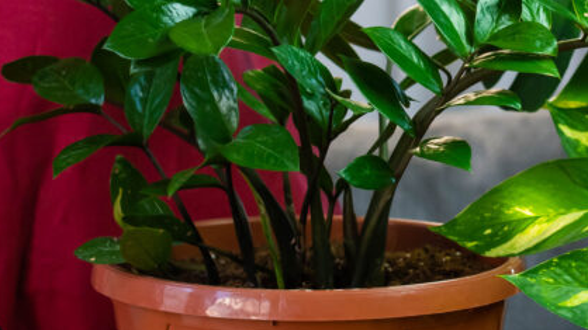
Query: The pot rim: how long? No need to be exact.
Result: 216 millimetres
